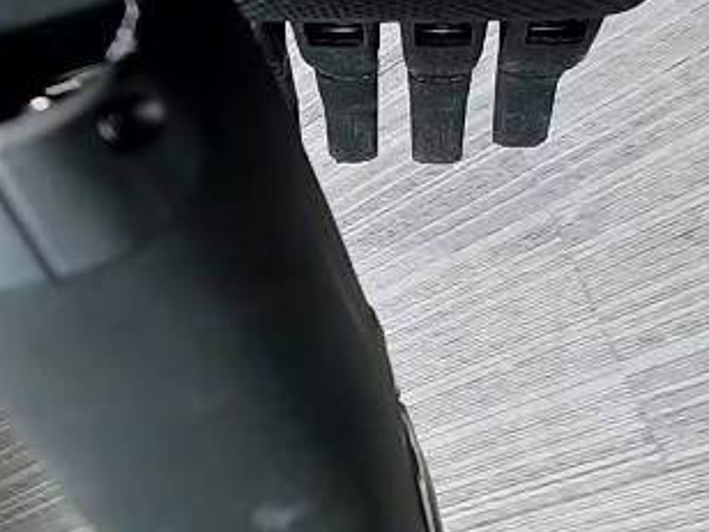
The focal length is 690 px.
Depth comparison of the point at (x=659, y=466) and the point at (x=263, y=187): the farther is the point at (x=659, y=466).
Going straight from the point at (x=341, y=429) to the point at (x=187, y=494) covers 16 millimetres.
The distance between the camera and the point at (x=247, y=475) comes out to 67 millimetres.
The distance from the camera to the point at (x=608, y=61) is 626 millimetres.
